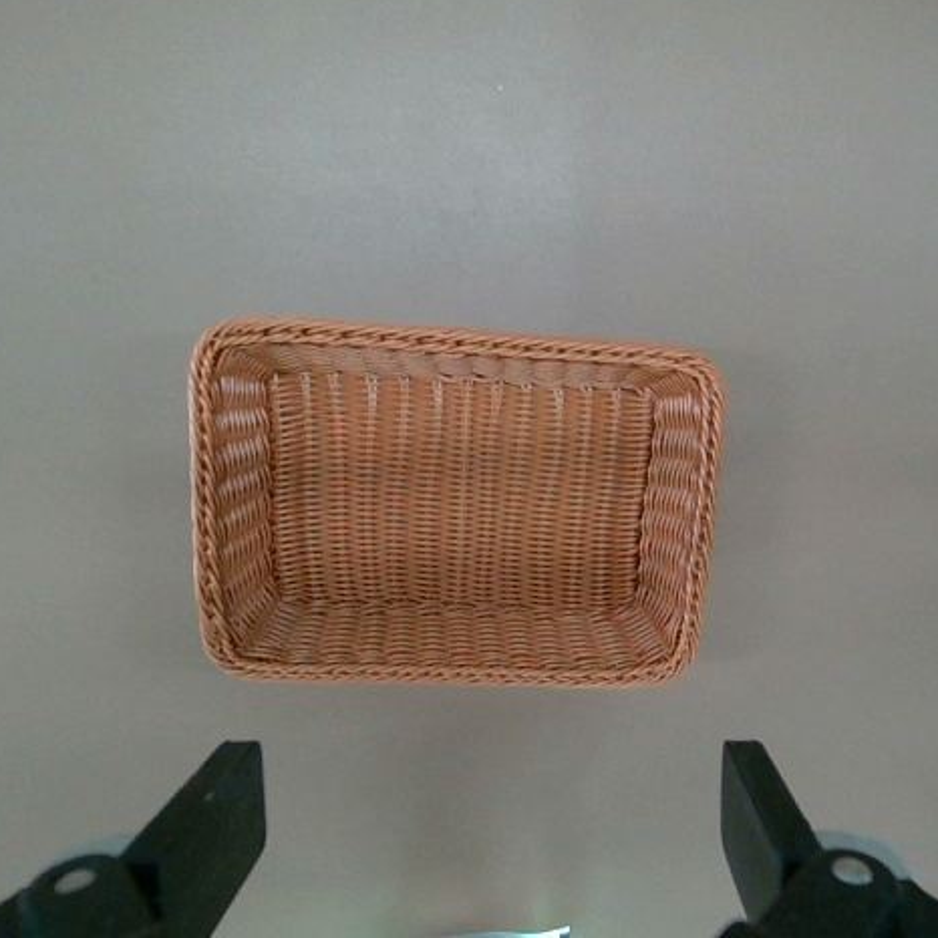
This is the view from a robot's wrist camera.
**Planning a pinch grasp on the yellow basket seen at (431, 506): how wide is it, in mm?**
240

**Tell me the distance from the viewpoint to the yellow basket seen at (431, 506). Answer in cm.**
57.1

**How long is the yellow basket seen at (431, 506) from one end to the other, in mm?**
340

